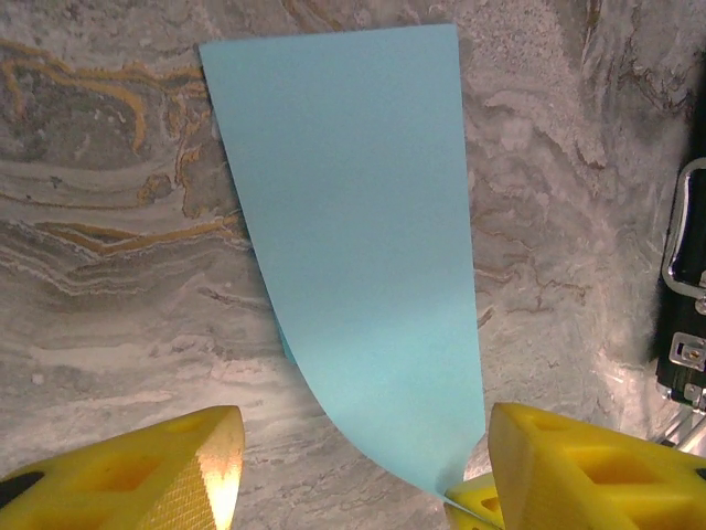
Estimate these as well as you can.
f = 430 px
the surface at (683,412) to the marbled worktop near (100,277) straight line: 59 cm
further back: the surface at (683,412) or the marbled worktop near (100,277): the surface at (683,412)
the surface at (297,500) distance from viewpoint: 17 cm
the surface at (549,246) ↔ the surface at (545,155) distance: 5 cm
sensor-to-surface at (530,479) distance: 7 cm
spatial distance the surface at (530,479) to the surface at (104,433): 11 cm
